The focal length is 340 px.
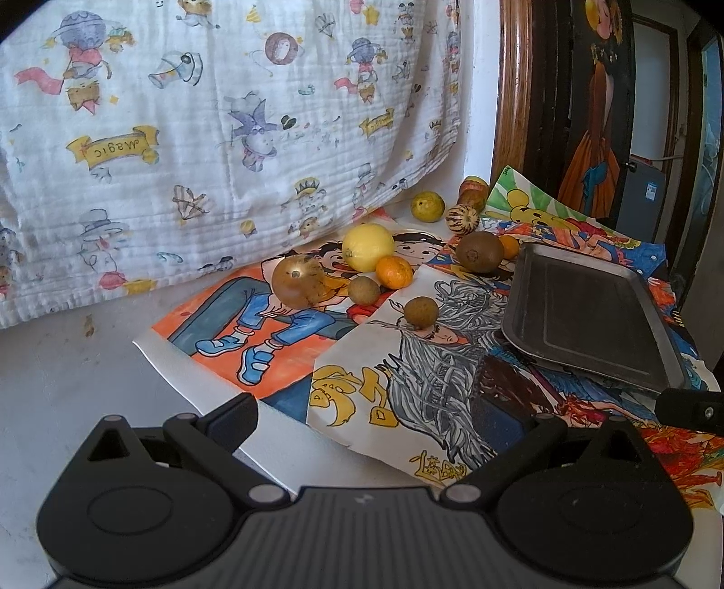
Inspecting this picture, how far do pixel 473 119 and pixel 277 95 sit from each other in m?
0.60

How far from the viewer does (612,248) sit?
441 mm

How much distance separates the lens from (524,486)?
0.06 meters

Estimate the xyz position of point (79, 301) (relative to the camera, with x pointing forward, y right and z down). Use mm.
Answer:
(193, -225, -10)

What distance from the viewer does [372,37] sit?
30.6 cm

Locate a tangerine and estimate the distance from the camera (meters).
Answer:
(395, 272), 0.337 meters

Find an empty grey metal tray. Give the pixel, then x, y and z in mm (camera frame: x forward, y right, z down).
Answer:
(588, 318), at (313, 247, 5)

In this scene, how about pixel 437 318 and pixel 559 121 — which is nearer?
pixel 437 318

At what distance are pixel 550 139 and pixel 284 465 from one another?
3.368ft

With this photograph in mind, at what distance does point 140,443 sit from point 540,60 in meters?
0.96

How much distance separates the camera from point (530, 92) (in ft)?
1.88

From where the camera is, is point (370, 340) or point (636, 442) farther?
point (370, 340)

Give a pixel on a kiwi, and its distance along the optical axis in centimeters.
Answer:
[479, 251], 36.9 centimeters

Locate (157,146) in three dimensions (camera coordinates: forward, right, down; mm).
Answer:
(196, -158, -127)

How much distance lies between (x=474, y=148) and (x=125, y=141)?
29.41 inches

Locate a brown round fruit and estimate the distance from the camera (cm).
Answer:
(298, 281), 28.7 cm

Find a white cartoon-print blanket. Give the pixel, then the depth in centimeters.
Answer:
[181, 135], 20.8 centimeters

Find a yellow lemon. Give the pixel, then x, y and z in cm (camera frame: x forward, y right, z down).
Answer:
[367, 248], at (34.9, 0.2, -6.9)

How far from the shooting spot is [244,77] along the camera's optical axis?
0.23 meters

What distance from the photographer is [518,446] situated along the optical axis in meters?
0.07

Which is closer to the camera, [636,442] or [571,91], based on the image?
[636,442]

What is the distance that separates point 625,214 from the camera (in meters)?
1.42

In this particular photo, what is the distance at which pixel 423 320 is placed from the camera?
0.927 feet
